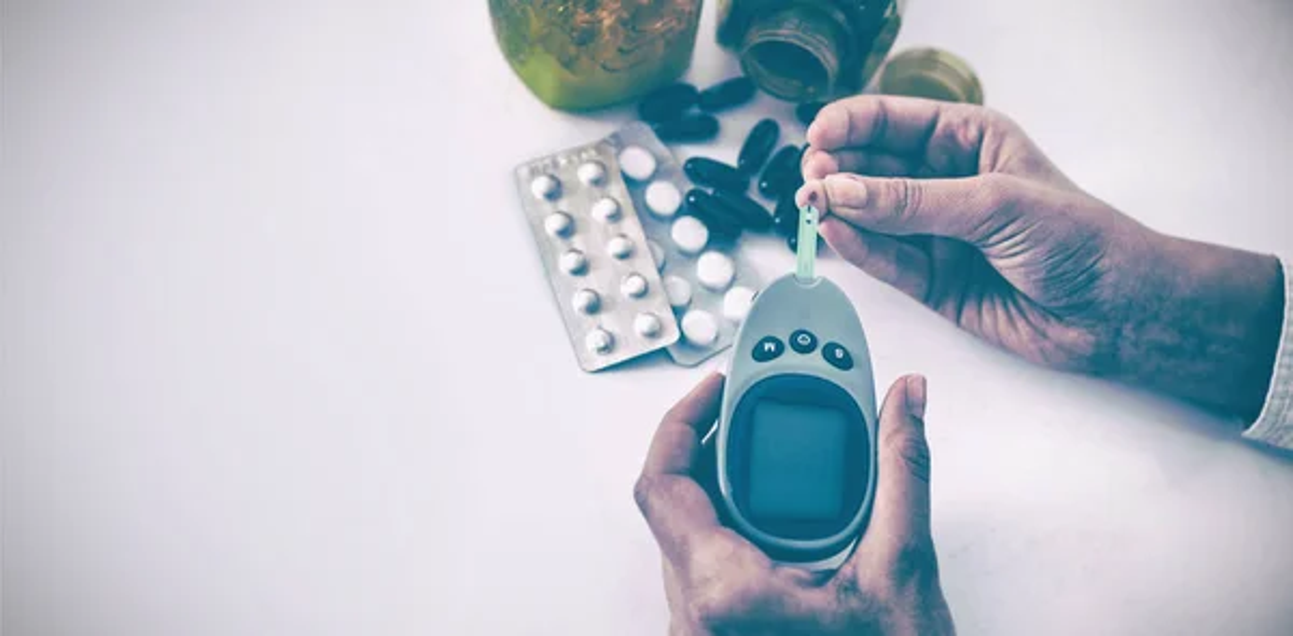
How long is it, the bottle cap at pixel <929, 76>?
Looks like 4.3 cm.

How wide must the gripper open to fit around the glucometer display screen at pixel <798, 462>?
Best guess: 3.6 cm.

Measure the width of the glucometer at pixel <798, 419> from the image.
That'd be about 5.0 cm.

